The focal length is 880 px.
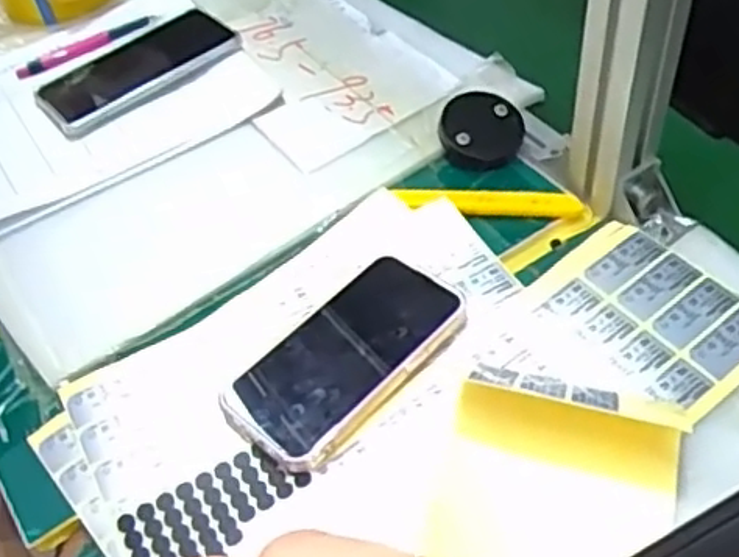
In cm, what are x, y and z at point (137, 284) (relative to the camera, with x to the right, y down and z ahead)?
(-17.0, 0.5, 64.3)

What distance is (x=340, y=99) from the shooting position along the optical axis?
2.223ft

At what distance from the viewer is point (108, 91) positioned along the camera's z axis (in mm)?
705

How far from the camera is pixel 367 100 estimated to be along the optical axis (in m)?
0.674

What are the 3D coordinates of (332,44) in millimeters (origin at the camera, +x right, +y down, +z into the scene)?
(-31, -196, 734)

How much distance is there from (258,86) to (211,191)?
10.5 centimetres

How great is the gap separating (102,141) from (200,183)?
0.094m

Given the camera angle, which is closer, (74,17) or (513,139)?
(513,139)

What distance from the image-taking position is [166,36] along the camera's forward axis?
733 mm

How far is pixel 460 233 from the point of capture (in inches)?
22.90

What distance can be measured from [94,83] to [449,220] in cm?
33.5

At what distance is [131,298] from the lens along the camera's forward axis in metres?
0.644

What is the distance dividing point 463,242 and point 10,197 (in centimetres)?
33.6

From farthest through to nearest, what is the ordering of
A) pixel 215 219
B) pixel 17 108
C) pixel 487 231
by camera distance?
pixel 17 108 → pixel 215 219 → pixel 487 231

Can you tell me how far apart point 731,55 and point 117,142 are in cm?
44.0

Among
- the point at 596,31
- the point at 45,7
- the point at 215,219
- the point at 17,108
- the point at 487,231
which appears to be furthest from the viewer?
the point at 45,7

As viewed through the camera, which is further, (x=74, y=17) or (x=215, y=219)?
(x=74, y=17)

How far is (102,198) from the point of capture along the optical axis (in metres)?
0.633

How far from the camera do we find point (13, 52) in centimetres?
77.2

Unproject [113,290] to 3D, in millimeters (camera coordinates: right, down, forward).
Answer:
(-187, 9, 639)

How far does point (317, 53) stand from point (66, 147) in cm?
21.8

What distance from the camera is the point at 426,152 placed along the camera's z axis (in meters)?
0.631

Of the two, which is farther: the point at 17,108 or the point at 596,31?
the point at 17,108
